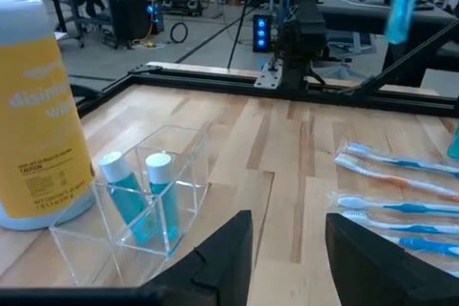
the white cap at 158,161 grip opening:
2.2 cm
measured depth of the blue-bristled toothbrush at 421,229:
35.3 cm
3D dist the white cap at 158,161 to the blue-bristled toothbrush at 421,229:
29.7 cm
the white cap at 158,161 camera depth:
28.9 cm
